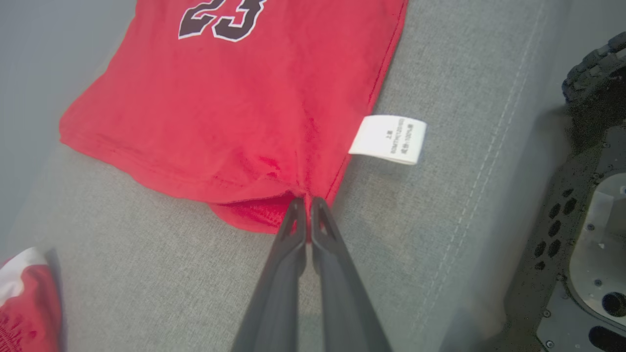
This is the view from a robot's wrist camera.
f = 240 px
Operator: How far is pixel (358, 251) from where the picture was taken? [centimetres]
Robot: 13.9 cm
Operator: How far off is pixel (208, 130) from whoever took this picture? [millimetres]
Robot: 172 mm
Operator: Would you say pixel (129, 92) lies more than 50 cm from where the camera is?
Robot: no
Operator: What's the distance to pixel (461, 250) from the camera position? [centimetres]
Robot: 13.6 cm
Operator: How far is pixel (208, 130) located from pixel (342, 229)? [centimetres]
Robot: 11.5 cm
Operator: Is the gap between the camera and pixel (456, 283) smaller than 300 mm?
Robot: yes
